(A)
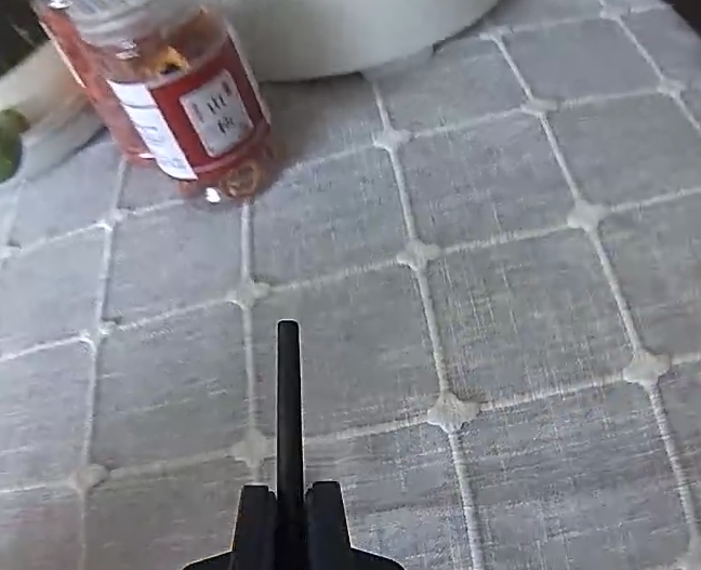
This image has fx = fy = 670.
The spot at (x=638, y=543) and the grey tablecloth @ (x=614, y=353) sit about 6.9 centimeters from each other.
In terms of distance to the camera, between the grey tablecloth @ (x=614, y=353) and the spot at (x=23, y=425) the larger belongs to the spot at (x=23, y=425).
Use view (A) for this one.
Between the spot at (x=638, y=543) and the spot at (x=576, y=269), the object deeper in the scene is the spot at (x=576, y=269).
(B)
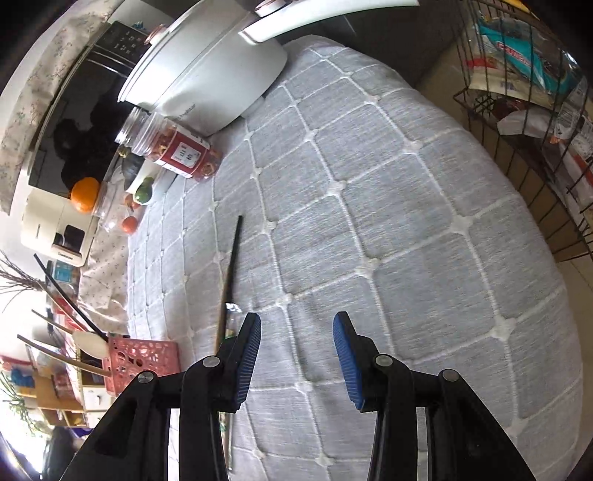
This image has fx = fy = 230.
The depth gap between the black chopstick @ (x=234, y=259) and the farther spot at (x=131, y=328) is 13.5 centimeters.
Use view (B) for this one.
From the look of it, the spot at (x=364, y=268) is 15.1 centimeters from the camera.
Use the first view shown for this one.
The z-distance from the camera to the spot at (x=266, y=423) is 24.2 centimeters.
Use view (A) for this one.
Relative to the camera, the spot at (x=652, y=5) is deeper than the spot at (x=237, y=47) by 6.1 centimeters.
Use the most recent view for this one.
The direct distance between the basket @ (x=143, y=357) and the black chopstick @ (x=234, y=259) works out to 17.2 centimeters.
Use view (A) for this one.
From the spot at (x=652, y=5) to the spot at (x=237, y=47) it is 23.7 centimeters.
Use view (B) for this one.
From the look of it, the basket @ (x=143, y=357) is 21.2 centimeters from the camera.
